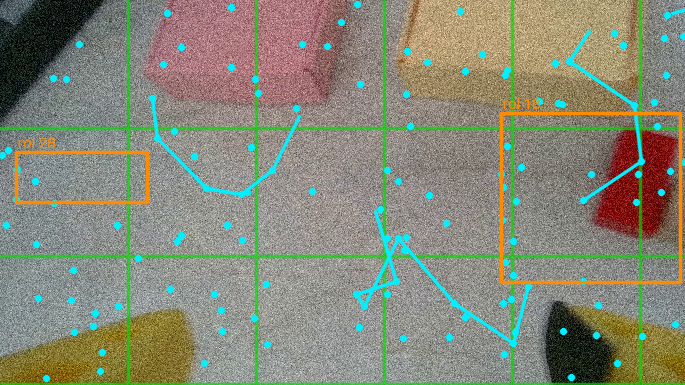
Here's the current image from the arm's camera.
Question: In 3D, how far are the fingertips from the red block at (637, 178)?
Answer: 239 mm

